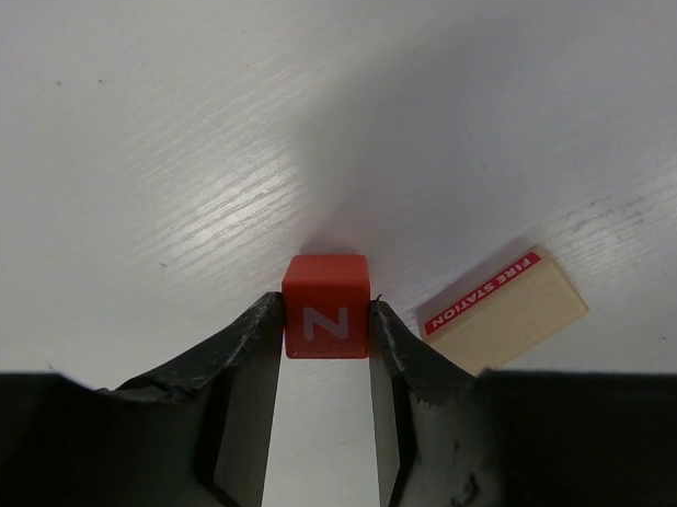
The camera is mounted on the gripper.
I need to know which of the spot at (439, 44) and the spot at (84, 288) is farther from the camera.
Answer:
the spot at (84, 288)
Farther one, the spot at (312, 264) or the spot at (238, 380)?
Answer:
the spot at (312, 264)
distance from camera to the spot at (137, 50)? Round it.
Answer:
approx. 15cm
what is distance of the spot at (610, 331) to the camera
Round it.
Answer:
approx. 18cm
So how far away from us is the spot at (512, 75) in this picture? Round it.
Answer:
approx. 15cm
